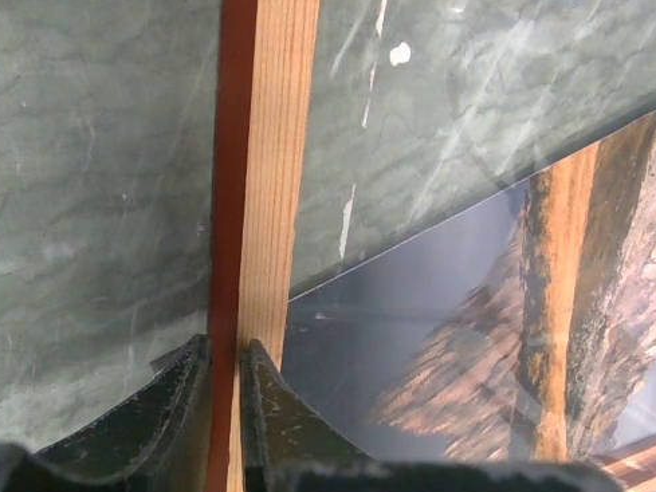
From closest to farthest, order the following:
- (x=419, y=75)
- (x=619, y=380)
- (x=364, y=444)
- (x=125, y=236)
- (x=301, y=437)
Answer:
(x=301, y=437) < (x=125, y=236) < (x=419, y=75) < (x=364, y=444) < (x=619, y=380)

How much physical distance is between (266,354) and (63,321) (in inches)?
2.16

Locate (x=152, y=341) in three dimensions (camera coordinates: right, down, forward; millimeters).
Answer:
(-49, 27, 156)

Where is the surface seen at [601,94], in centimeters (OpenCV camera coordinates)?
(9.7, -5.4, 22.5)

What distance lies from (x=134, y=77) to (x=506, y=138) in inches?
5.07

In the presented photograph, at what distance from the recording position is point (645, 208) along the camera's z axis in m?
0.264

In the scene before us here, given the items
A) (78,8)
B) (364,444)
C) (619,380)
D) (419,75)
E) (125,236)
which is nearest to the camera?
(78,8)

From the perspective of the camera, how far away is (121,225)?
0.138 metres

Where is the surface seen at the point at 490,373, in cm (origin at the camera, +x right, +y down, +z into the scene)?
(6.7, 5.4, 25.0)

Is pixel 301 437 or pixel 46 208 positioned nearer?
pixel 301 437

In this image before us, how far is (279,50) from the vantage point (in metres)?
0.139

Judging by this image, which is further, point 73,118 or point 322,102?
point 322,102

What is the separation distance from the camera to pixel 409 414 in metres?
0.231

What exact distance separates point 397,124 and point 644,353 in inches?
8.75

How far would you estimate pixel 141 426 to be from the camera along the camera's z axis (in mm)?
83

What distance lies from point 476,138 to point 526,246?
0.053 m

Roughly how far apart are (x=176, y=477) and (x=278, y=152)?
9.2cm

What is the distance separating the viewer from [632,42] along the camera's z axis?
8.77 inches

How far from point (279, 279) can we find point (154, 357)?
0.042m

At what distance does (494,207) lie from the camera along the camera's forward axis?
0.688 feet

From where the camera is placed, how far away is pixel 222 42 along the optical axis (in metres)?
0.139

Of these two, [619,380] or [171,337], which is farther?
[619,380]

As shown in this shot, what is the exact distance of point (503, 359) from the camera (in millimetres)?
252
